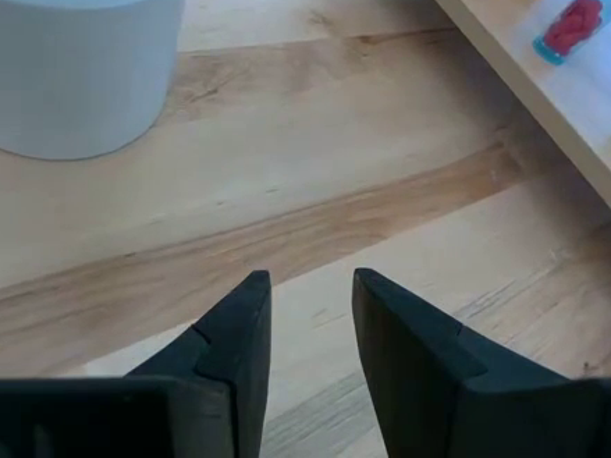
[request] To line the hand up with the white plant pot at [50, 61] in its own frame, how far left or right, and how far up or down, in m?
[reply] 0.076m to the left / 0.052m up
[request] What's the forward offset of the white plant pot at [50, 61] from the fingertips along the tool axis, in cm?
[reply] 4.5cm
